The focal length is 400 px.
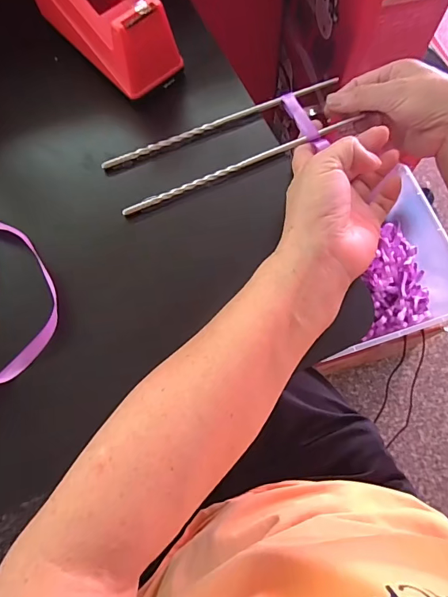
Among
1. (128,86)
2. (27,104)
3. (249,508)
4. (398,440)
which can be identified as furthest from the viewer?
(398,440)

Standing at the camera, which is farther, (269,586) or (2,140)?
(2,140)

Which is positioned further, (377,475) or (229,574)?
(377,475)

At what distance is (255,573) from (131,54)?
41.0cm

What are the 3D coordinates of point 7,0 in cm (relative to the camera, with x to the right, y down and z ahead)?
(-22.5, -31.0, 41.6)

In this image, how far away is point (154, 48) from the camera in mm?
336

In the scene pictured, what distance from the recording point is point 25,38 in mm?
440

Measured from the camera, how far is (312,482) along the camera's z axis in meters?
0.412

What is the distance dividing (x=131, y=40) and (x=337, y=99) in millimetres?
179

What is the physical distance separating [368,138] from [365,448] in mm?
321

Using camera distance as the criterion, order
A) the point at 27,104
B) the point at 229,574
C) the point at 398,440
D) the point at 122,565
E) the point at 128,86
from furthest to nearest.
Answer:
1. the point at 398,440
2. the point at 27,104
3. the point at 128,86
4. the point at 229,574
5. the point at 122,565

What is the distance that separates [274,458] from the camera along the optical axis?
428 millimetres

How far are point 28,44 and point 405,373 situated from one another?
1018mm

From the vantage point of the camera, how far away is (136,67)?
1.112 feet

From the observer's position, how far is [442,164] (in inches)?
13.22

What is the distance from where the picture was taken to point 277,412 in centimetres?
43.7

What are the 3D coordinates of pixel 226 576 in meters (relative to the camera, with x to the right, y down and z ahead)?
(0.002, 0.208, 0.308)

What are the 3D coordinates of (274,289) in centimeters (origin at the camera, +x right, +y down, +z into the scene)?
(3.2, -0.5, 24.9)

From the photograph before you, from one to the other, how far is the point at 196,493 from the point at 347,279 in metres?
0.159

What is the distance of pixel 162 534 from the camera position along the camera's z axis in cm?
22.5

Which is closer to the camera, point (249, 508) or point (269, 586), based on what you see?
point (269, 586)

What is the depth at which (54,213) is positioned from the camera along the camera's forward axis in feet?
1.742

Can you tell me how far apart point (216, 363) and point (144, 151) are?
0.681 feet
